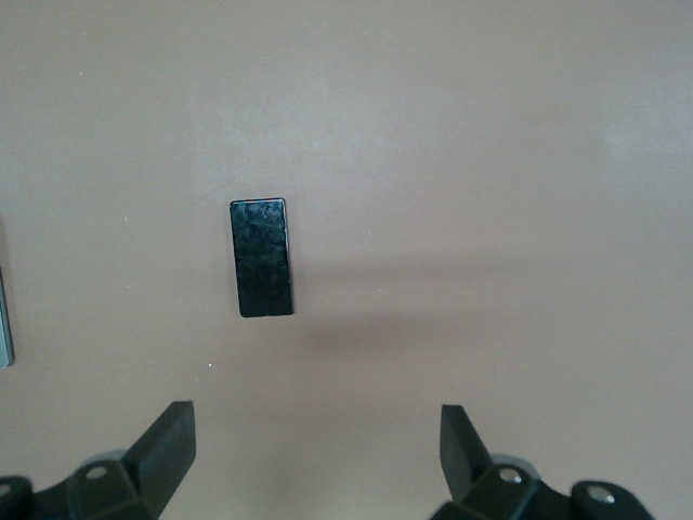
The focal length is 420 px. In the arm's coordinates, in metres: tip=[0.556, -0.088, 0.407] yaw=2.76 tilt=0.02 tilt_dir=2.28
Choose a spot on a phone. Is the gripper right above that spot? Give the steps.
Phone: at (258, 221)
Going straight down, the gripper lands at: (332, 267)
Gap right in the image ≈ -0.097 m
Gap up in the image ≈ 0.064 m
Image right, in the arm's axes = (cos(yaw), sin(yaw)) = (cos(2.76), sin(2.76)) = (-0.928, 0.372)
Image up, in the arm's axes = (-sin(yaw), cos(yaw)) = (-0.372, -0.928)
Move = gap right · image right + gap up · image up = -0.097 · (-0.928, 0.372) + 0.064 · (-0.372, -0.928) = (0.066, -0.095) m
New position = tip + move = (0.556, -0.088) + (0.066, -0.095) = (0.622, -0.183) m
Length of the move = √(0.066² + (-0.095)²) = 0.116 m
Lined up (within 0.02 m)? 0.116 ≥ 0.02, so no
